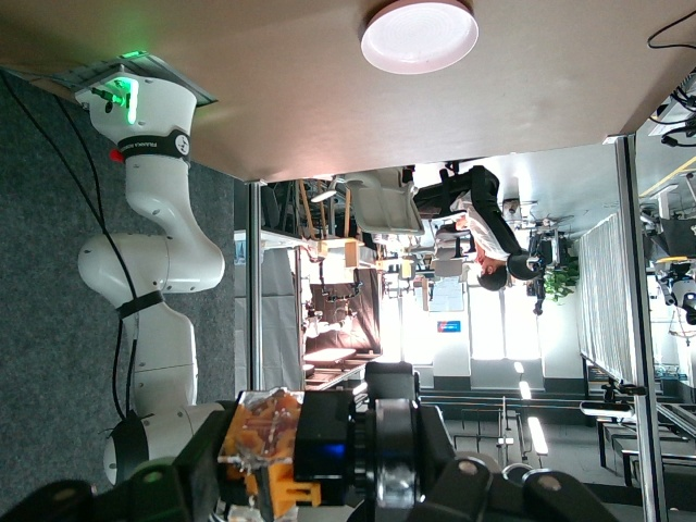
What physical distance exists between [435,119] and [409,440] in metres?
1.014

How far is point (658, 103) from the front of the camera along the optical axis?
0.994 meters

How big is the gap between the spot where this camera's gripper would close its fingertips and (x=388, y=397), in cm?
14.8

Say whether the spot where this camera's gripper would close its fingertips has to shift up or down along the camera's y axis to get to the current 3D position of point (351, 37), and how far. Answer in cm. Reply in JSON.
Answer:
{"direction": "up", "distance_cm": 44.1}

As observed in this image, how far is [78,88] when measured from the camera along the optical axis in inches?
31.86

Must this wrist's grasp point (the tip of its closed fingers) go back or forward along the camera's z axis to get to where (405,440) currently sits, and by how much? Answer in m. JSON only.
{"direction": "back", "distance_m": 0.032}

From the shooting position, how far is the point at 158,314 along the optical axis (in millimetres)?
639

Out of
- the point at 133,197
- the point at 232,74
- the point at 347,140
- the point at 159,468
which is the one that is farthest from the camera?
the point at 347,140

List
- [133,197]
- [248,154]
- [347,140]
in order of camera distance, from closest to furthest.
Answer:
1. [133,197]
2. [347,140]
3. [248,154]

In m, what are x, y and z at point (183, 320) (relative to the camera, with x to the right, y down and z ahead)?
(-0.266, 0.086, 0.663)

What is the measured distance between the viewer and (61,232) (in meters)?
0.886

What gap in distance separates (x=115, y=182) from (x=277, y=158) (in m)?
0.453

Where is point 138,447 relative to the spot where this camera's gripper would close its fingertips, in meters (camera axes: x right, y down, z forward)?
(-0.257, 0.166, 0.360)

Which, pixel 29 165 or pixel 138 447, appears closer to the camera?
pixel 138 447

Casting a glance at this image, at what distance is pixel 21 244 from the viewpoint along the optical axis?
0.804 meters

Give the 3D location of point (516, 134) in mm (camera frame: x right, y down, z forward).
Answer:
(454, -364, 1159)

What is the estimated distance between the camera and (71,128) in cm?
91.4

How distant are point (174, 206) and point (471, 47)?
58.5 cm

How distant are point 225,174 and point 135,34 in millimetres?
844

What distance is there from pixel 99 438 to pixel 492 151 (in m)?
1.302

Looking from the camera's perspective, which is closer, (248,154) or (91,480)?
(91,480)

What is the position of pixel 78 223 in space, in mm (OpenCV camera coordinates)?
(-606, -94, 927)

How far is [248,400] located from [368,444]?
0.045 m

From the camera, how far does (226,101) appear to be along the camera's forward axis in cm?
90.1

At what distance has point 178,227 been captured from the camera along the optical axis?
0.771m

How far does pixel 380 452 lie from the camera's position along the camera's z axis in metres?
0.130

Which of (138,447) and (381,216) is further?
(381,216)
